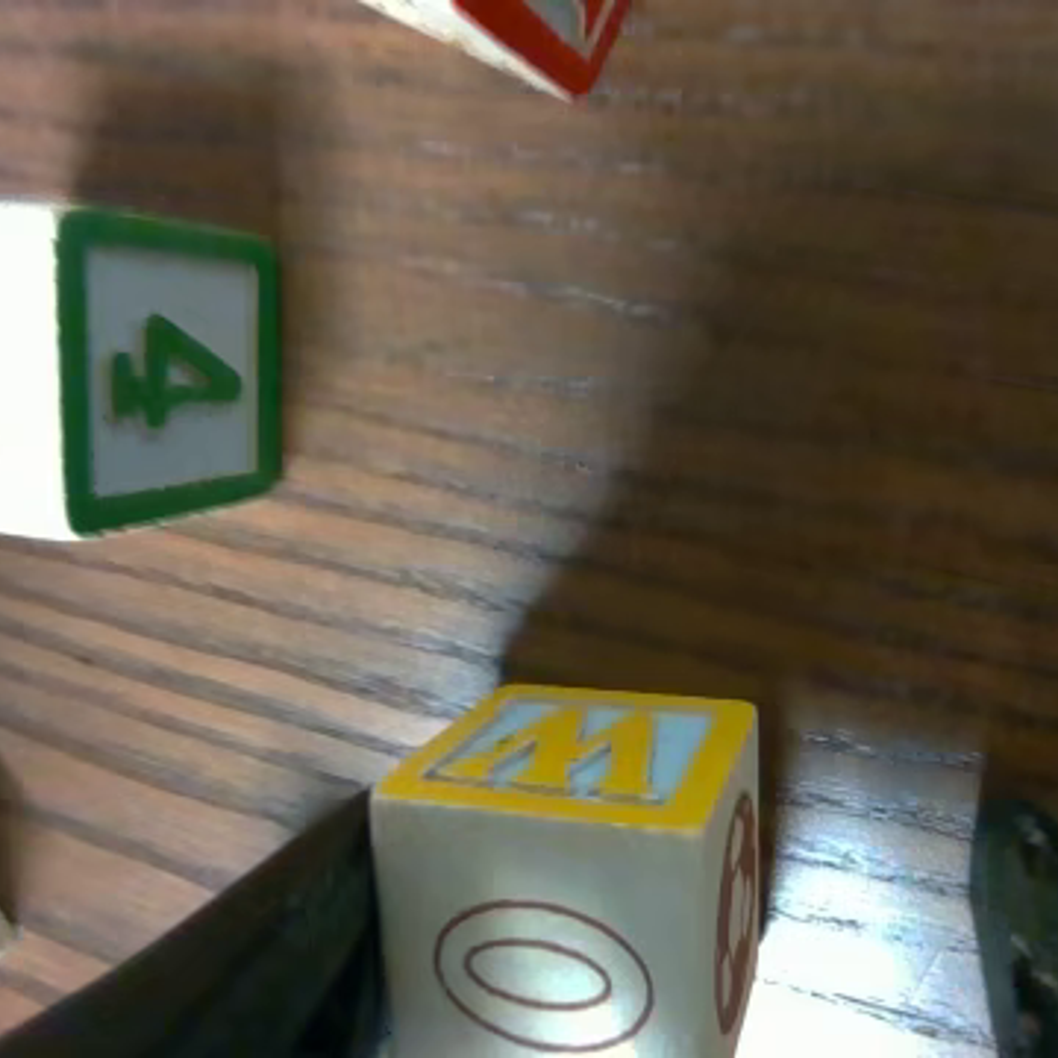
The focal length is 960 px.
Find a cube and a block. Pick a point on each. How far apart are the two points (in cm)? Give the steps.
Cube: at (568, 818), depth: about 7.6 cm
Block: at (30, 339), depth: about 8.3 cm
Difference in the image plane: about 6.3 cm
Depth difference = 8.3 - 7.6 = 0.7 cm
Total distance = sqrt(difference in the image plane^2 + depth difference^2) = sqrt(6.3^2 + 0.7^2) = 6.3 cm
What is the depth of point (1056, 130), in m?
0.09
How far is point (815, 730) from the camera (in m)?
0.10
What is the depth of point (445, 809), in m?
0.08
